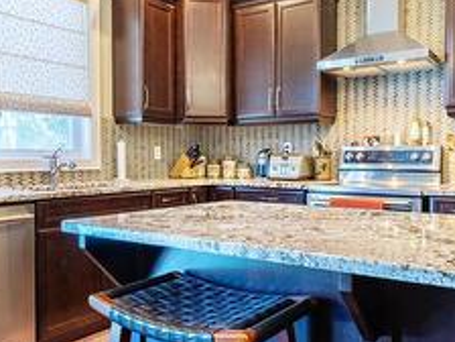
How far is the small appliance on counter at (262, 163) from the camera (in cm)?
441.4
